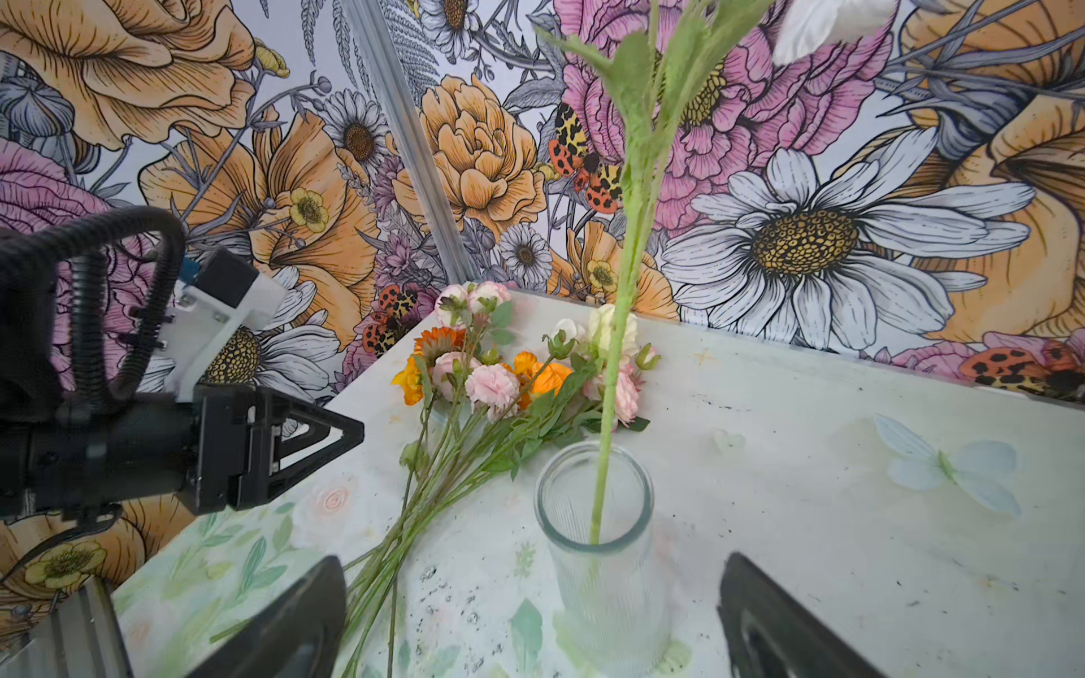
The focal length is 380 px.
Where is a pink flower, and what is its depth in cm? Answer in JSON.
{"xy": [491, 382], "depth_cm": 49.8}
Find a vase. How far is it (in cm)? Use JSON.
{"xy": [612, 585], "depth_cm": 21.4}
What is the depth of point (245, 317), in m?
0.245
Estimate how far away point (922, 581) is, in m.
0.311
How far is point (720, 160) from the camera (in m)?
0.454
